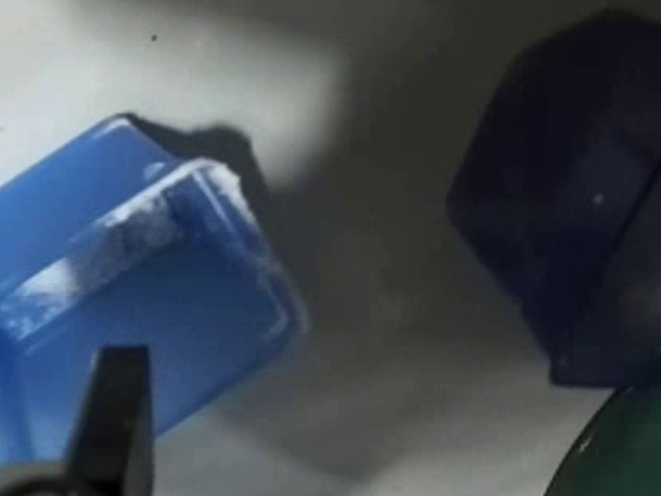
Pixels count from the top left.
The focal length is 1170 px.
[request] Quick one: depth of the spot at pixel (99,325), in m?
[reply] 0.251
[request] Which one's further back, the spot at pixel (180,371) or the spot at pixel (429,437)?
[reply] spot at pixel (429,437)
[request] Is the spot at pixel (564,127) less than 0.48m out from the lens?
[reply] yes
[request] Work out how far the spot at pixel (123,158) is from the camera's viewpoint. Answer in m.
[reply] 0.248
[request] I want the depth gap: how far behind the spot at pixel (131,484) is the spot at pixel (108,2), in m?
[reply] 0.124
